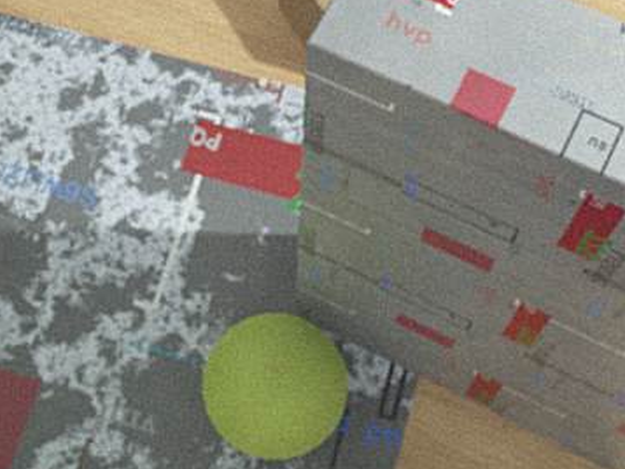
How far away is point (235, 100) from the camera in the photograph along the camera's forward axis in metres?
0.743

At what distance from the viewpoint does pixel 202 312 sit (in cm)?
69.4

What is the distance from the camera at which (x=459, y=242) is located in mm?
492

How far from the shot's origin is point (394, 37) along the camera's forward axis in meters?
0.406

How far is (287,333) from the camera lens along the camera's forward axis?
62.3cm

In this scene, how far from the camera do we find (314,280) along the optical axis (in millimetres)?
624

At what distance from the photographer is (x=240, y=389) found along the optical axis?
61.1cm
